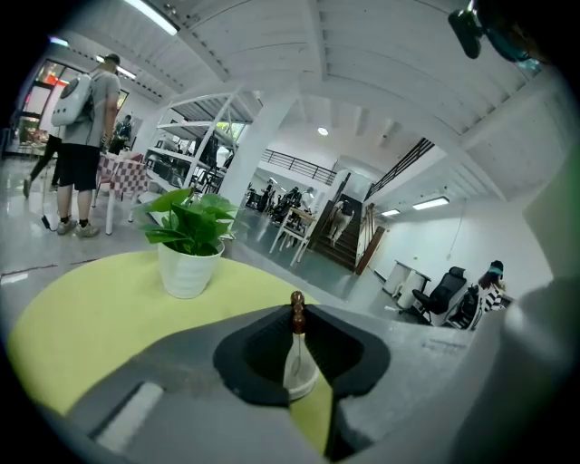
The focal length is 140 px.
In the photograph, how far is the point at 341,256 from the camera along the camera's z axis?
330.4 cm

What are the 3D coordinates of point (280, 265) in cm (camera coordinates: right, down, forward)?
(-14.6, 37.5, 161.5)

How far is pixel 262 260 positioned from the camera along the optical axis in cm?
160.4

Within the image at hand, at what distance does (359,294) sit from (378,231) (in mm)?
1592

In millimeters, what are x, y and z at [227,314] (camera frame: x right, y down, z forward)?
(-111, 137, 202)

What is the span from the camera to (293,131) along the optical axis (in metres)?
5.962

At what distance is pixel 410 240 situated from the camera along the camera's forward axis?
3.039m

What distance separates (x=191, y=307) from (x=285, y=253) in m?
1.947

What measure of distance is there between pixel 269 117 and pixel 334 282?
242.6cm

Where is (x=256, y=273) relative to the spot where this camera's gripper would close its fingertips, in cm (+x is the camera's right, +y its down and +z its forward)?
(-10.9, 5.6, 26.4)

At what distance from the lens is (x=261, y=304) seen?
269mm

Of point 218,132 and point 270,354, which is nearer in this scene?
point 270,354

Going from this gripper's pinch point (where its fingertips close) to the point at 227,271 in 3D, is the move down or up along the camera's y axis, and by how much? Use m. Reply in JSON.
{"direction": "down", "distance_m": 0.038}

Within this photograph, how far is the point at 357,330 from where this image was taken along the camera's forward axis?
0.064 metres

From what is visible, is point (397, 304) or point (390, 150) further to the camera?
point (390, 150)

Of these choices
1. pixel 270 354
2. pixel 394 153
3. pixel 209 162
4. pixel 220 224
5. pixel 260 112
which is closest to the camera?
pixel 270 354

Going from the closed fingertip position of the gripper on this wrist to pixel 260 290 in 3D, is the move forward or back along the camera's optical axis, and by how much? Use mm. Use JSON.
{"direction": "forward", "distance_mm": 200}

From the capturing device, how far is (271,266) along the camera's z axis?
157.7cm

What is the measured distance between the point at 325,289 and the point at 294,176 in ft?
18.754

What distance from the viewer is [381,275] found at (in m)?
3.715

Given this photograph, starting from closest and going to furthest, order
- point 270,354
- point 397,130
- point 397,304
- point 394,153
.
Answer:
point 270,354, point 397,304, point 397,130, point 394,153

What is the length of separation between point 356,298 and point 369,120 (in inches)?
242.07

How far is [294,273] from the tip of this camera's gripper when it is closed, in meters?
1.553

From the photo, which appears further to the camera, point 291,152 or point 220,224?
point 291,152

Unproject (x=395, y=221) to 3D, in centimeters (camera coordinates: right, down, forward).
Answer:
(363.0, -47.0, 416.7)

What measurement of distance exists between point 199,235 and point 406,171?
3.665m

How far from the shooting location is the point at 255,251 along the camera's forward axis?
1668 mm
